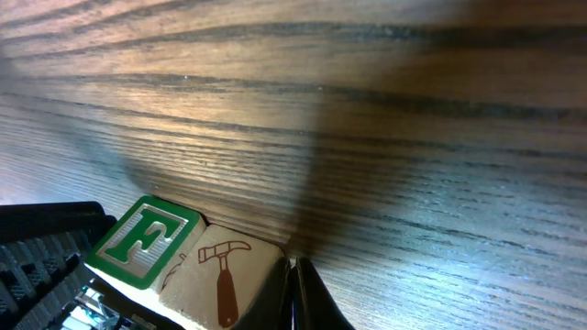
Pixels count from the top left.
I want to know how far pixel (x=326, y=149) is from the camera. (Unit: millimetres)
57 millimetres.
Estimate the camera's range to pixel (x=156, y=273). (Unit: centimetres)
9.2 centimetres.
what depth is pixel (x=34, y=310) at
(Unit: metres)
0.093 metres.
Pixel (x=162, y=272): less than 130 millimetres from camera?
Yes.
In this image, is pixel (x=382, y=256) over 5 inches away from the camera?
No.
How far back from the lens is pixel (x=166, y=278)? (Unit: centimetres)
9.2 centimetres.
